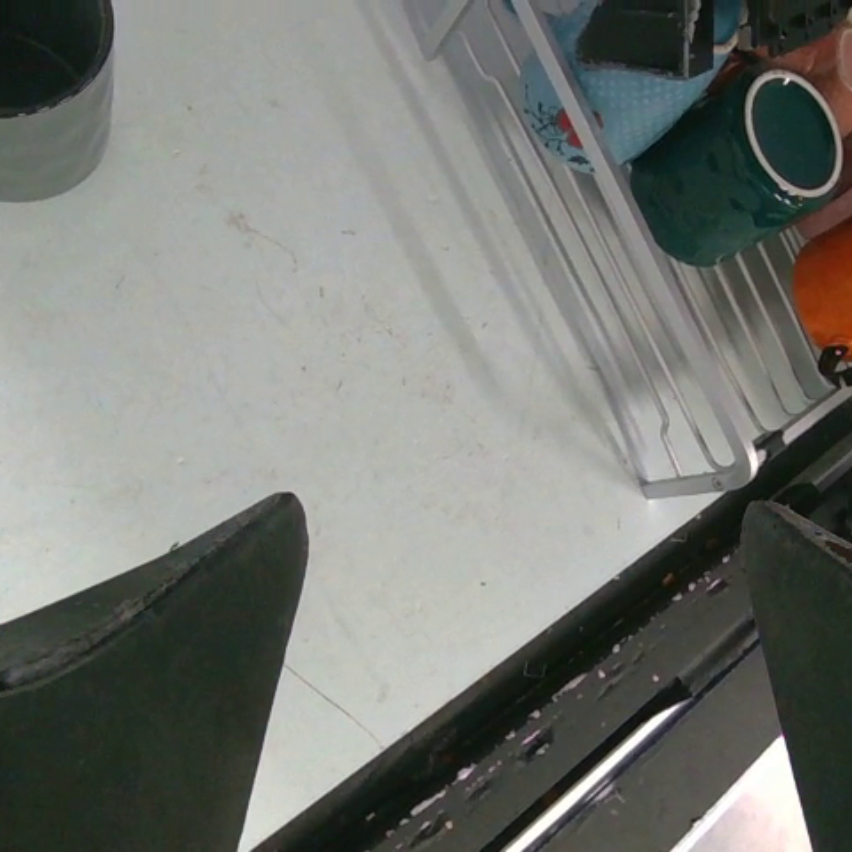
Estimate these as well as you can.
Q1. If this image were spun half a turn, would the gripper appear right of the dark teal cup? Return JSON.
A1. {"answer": "yes"}

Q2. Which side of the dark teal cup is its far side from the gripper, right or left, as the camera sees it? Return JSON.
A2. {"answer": "right"}

